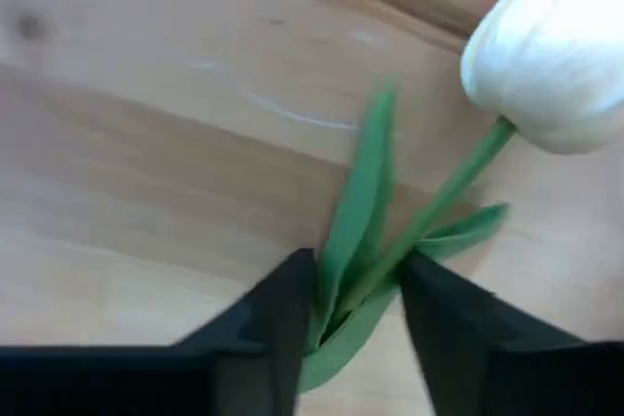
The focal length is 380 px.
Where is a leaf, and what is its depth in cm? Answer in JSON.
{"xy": [459, 236], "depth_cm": 9.8}
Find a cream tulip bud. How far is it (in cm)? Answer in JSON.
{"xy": [574, 64], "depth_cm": 6.6}
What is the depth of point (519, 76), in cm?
6.9
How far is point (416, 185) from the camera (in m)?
0.097
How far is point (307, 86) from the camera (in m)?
0.088
